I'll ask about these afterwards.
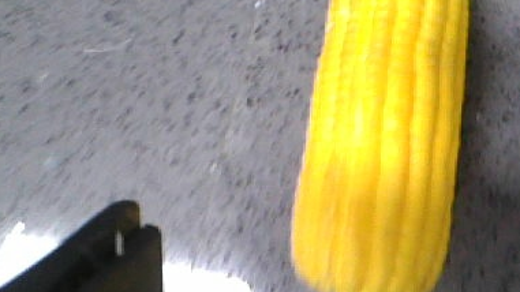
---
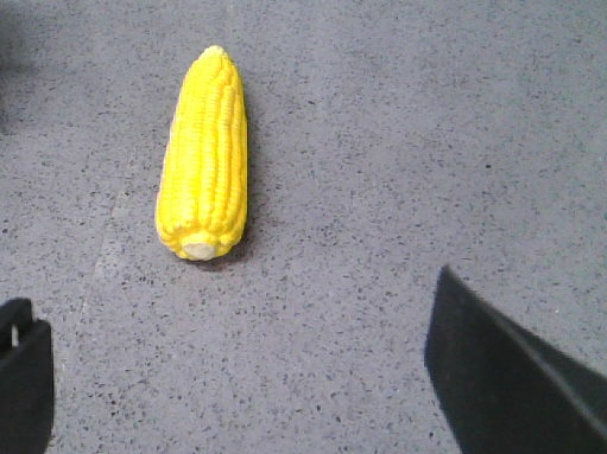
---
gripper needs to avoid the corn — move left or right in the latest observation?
right
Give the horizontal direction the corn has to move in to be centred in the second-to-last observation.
left
